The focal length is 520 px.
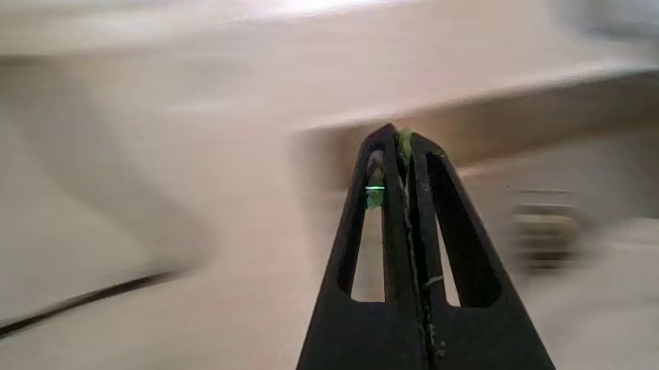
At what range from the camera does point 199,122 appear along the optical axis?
0.398m

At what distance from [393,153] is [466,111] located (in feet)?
1.140

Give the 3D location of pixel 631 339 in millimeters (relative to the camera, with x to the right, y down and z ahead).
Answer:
(358, 183, 601)

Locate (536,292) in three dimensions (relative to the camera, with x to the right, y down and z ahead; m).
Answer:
(0.251, 0.130, 0.622)

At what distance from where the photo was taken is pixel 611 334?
1.979 feet

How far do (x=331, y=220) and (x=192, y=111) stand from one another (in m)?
0.134

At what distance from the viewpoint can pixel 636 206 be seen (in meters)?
0.652

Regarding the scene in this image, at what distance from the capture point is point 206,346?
1.181ft

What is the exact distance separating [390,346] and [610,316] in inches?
25.11

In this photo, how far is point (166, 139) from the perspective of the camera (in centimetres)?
39.4

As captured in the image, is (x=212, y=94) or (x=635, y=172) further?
(x=635, y=172)

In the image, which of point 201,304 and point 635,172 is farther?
point 635,172

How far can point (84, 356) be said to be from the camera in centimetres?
35.5

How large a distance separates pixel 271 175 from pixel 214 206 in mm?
47

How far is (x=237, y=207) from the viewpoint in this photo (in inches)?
15.15

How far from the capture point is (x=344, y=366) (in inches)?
3.03

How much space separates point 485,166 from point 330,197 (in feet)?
1.058

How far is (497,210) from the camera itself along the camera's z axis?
2.143ft

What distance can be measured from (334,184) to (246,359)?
13.8 cm

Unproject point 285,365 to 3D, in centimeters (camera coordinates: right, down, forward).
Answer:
(-3.0, 12.2, 35.9)
